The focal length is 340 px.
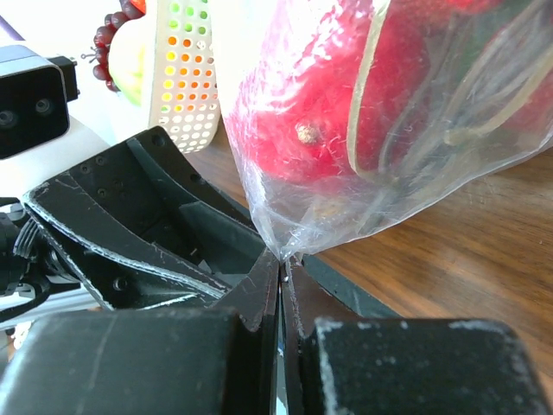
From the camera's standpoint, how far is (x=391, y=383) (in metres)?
0.029

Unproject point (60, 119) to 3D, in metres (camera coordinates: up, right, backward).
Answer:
(0.050, -0.120, -0.182)

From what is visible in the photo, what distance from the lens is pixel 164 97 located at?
11.31 inches

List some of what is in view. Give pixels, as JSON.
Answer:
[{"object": "red fruit", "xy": [320, 113]}]

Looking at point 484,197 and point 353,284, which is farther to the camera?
point 353,284

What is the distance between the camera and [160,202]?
0.205m

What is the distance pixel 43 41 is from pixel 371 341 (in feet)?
2.330

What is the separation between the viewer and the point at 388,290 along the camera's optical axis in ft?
0.637

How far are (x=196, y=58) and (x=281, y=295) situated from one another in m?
0.256

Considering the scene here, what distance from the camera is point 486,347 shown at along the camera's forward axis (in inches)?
1.24

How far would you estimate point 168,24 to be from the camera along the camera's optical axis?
251 mm

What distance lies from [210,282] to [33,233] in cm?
13.7

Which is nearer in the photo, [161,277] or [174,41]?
[161,277]

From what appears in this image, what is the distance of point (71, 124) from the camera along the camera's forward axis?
0.190 metres

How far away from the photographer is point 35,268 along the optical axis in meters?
0.218

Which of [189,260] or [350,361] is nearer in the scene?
[350,361]

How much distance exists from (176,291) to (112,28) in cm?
41.8

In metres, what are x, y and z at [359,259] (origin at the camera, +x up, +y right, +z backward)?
(-0.029, 0.047, -0.211)
